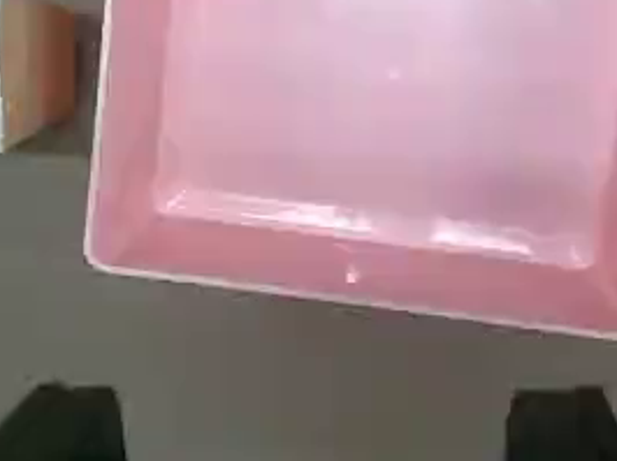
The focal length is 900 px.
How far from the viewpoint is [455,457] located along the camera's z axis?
64.3 cm

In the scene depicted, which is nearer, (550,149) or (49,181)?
(550,149)

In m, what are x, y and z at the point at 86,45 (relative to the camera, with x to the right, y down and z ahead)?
(-0.147, -0.124, 0.599)

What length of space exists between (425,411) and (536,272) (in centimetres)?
13.0

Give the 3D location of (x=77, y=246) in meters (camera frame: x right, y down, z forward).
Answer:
(-0.157, 0.010, 0.635)

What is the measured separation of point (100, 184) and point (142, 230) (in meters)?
0.07

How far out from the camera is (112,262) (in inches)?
20.84

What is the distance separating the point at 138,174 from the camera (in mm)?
578

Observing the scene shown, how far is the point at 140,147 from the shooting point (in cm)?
57.3

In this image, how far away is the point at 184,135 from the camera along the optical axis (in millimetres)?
604

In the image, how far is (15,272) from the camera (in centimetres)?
64.4

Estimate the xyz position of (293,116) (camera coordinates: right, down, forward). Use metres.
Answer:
(-0.010, -0.076, 0.592)

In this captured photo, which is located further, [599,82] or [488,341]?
[488,341]

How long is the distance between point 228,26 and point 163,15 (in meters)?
0.04

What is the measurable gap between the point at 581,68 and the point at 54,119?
336 mm

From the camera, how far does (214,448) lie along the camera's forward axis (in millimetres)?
662

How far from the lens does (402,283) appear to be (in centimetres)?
54.1

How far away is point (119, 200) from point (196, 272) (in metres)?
0.07

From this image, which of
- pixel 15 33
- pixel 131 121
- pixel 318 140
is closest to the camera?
pixel 15 33

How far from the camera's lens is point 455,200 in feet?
1.95

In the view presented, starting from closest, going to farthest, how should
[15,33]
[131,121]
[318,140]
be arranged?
1. [15,33]
2. [131,121]
3. [318,140]

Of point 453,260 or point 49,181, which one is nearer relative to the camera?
point 453,260

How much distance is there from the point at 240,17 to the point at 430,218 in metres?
0.18
